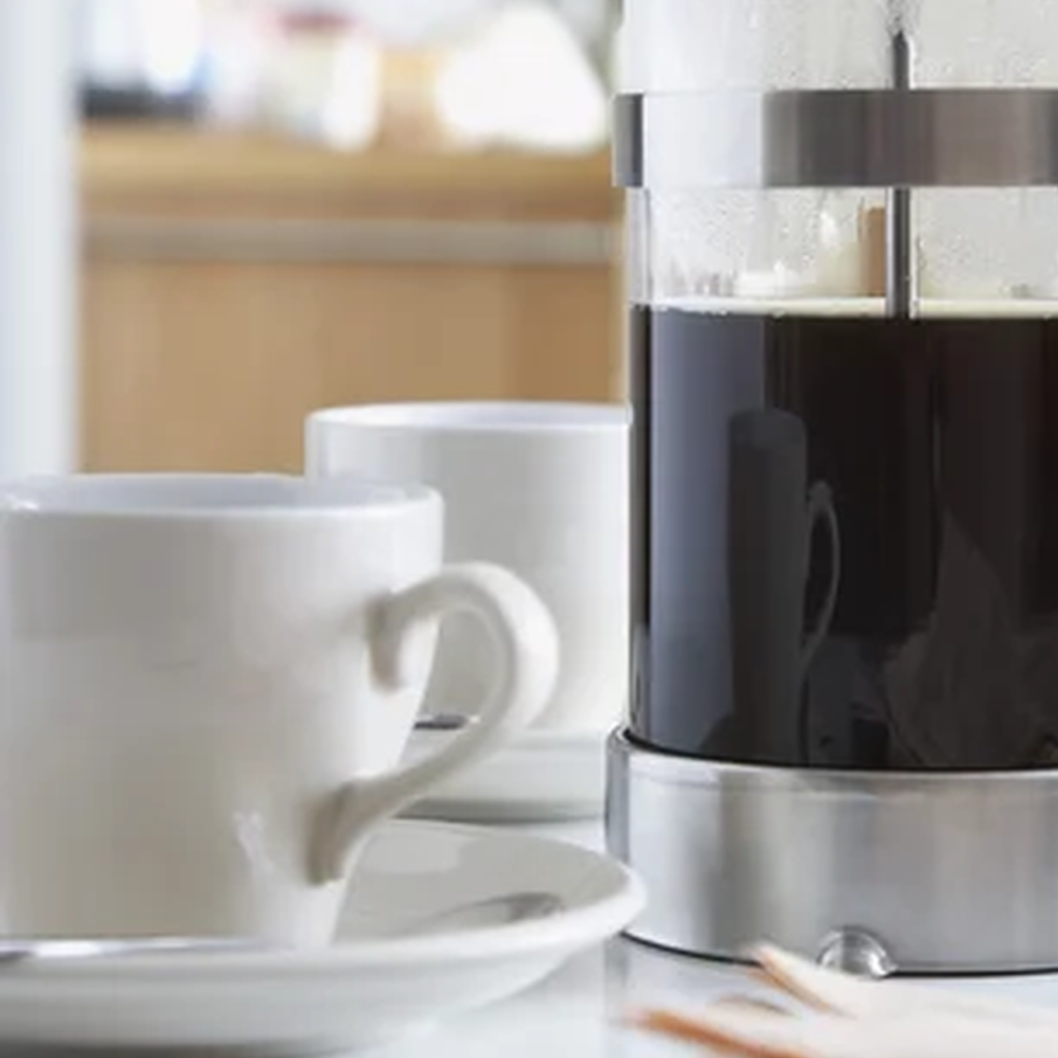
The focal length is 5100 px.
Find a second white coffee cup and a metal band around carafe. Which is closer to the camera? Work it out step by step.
Second white coffee cup: at (516, 527), depth ≈ 108.7 cm
Metal band around carafe: at (907, 136), depth ≈ 90.3 cm
Comparison: 90.3 < 108.7
Closer: metal band around carafe
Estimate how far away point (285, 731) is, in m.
0.849
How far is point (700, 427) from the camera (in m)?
0.923
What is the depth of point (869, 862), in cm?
89.6
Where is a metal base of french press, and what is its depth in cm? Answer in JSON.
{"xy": [907, 859], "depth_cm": 89.5}
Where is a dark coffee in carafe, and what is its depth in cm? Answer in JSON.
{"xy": [907, 534], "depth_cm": 90.1}
